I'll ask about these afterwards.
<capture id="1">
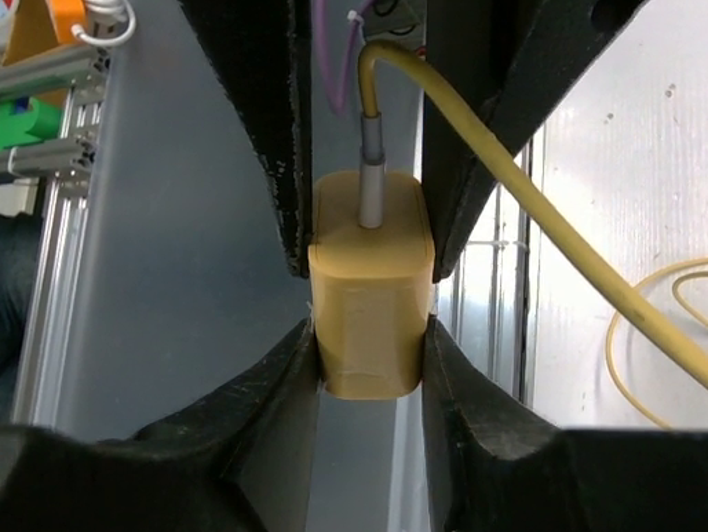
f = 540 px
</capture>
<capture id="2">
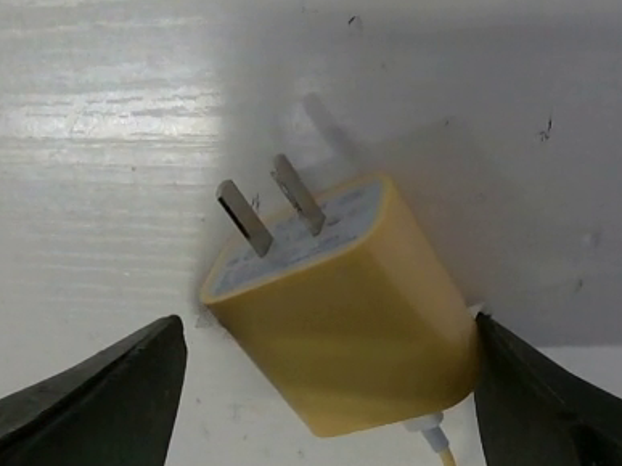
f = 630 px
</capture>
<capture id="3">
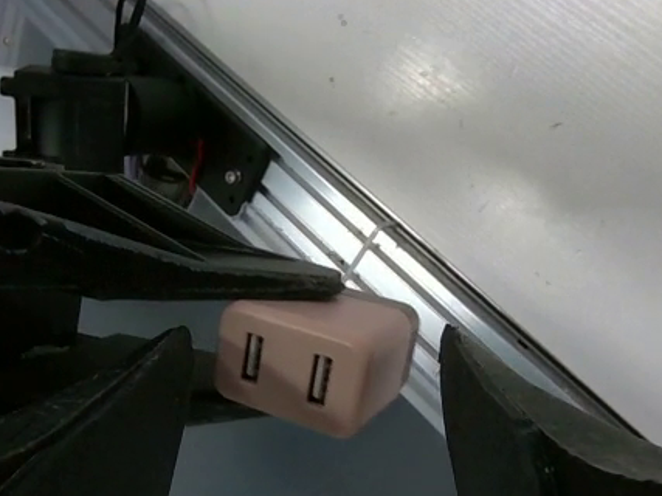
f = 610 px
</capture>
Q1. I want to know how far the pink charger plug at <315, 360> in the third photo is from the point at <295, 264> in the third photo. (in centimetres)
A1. Around 3.6 centimetres.

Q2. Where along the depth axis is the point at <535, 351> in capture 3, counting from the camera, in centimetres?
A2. Around 38.3 centimetres.

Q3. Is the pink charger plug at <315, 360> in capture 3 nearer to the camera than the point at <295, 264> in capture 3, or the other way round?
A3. The pink charger plug at <315, 360> in capture 3.

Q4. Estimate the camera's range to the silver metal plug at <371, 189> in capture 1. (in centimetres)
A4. Around 11.5 centimetres.

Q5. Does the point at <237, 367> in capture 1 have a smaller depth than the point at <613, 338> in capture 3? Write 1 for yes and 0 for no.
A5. 0

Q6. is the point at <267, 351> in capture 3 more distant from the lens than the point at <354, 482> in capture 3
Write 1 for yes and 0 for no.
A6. 0

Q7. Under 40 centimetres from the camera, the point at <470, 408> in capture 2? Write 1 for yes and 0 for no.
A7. 1

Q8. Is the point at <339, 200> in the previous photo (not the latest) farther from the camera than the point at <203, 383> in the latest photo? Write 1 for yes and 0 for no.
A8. 0

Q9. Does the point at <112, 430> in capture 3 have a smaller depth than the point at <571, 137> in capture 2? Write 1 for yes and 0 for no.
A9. 1

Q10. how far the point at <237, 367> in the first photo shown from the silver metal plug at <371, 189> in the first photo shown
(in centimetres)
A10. Around 41.2 centimetres.

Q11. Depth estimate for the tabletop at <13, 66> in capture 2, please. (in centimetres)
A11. Around 12.8 centimetres.

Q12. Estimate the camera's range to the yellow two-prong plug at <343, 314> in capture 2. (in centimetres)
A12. Around 11.6 centimetres.

